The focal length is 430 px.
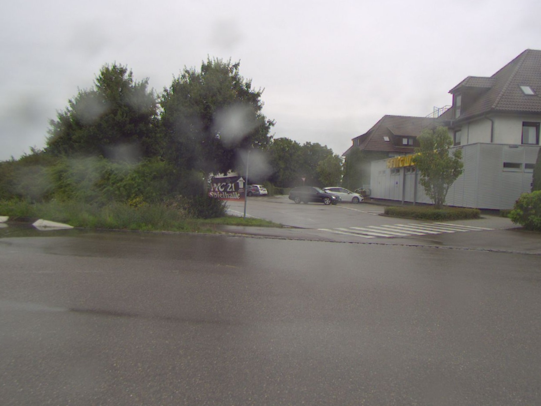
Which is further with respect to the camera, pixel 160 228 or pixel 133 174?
pixel 133 174

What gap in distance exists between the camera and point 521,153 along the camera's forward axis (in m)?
25.2

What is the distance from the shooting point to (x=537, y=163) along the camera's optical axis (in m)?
22.4

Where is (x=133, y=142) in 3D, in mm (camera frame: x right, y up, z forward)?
(-6422, 2721, 19927)

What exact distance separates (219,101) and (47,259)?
997 centimetres

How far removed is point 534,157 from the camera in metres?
22.6

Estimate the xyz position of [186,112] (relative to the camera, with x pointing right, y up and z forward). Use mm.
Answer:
(-3141, 3219, 15873)

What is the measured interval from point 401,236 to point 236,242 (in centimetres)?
675

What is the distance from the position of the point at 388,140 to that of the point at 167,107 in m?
50.3

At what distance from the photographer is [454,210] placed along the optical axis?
20.6m

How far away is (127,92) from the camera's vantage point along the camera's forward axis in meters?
19.7

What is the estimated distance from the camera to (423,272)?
755 cm

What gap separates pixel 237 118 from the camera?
1565 centimetres

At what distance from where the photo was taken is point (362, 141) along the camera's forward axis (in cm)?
6116

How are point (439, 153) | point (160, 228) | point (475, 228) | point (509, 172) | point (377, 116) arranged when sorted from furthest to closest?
point (377, 116) > point (509, 172) > point (439, 153) > point (475, 228) > point (160, 228)

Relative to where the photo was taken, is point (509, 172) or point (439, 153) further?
point (509, 172)

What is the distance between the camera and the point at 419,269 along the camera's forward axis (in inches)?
302

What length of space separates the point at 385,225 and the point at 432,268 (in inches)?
326

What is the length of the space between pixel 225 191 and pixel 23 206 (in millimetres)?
7266

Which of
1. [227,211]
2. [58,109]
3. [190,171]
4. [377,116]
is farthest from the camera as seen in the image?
[377,116]

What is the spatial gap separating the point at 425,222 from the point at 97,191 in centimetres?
1306

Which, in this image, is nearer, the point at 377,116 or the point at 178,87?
the point at 178,87

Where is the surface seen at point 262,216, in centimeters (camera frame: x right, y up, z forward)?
(-34, -51, 1682)
